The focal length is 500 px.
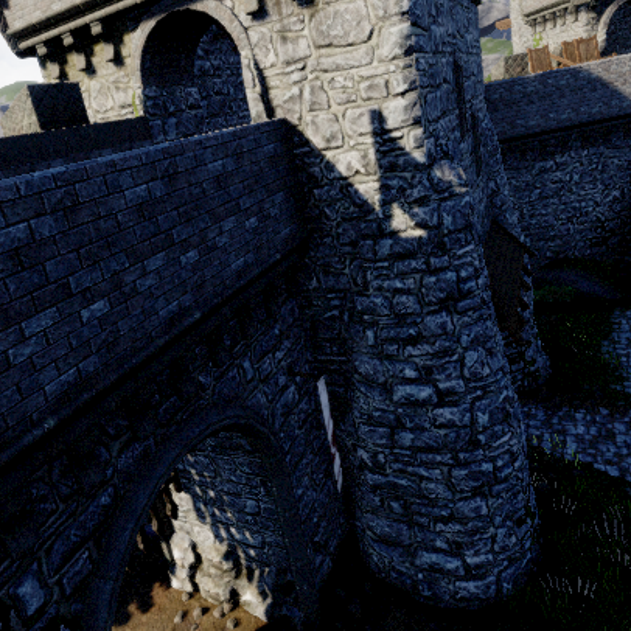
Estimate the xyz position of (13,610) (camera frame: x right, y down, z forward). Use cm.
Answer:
(-333, 319, 560)

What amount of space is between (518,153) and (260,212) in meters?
19.1

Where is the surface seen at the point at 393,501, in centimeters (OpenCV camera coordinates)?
(172, 417, 1225)

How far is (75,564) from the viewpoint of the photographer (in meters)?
6.32

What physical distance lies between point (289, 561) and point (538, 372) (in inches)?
467

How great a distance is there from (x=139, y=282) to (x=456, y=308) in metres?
6.53

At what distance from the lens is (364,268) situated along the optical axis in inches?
426

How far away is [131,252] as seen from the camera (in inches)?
245

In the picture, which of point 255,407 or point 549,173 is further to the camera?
point 549,173

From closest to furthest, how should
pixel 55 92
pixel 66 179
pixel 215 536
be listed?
pixel 66 179 → pixel 55 92 → pixel 215 536

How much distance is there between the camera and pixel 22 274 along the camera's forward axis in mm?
4888

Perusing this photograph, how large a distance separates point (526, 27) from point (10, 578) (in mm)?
51555

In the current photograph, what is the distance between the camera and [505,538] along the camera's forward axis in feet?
39.4

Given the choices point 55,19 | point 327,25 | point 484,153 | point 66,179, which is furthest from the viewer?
point 484,153

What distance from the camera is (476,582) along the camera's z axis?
1207 cm

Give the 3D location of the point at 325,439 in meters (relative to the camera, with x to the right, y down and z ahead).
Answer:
(0.18, 3.05, 13.14)

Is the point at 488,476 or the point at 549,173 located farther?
the point at 549,173

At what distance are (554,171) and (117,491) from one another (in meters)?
24.4

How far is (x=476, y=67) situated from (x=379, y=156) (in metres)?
8.07

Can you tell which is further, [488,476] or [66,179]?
[488,476]

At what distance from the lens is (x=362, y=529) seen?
13.5 metres

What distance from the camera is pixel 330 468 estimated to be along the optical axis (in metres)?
13.4

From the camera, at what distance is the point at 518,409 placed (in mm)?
11554
